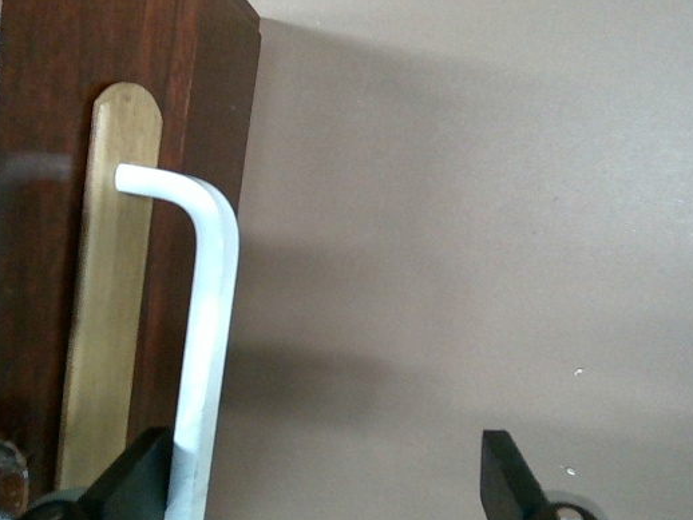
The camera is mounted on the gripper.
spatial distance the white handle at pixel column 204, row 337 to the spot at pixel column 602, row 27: 0.243 m
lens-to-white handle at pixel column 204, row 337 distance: 0.138 m
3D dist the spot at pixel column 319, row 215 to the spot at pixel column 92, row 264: 0.154 m
